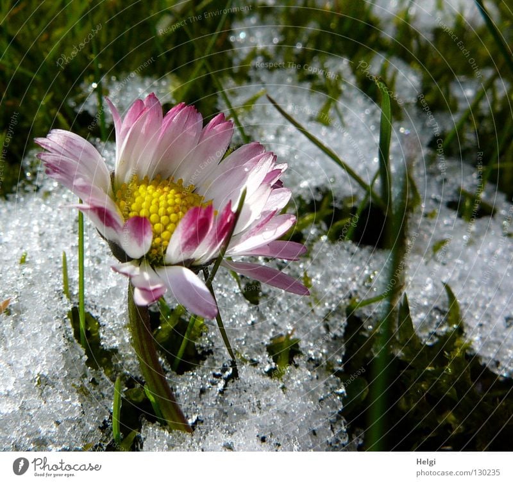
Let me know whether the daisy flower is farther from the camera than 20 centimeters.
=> no
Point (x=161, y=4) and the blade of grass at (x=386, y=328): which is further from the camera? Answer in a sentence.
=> Comparing how far point (x=161, y=4) and the blade of grass at (x=386, y=328) are from the camera, the farther is point (x=161, y=4).
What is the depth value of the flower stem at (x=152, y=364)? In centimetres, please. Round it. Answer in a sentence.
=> As far as I can tell, the flower stem at (x=152, y=364) is 7 centimeters from the camera.
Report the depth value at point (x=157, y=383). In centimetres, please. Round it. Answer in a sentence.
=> The photo places point (x=157, y=383) at a depth of 7 centimeters.
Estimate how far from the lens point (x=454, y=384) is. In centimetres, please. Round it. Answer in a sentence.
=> Point (x=454, y=384) sits 8 centimeters from the camera.
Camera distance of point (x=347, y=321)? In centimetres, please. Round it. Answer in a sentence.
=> The camera's distance to point (x=347, y=321) comes out to 8 centimeters.
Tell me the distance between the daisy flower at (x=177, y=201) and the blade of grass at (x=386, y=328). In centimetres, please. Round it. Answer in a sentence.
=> Measured in 3D, the distance from the daisy flower at (x=177, y=201) to the blade of grass at (x=386, y=328) is 2 centimeters.
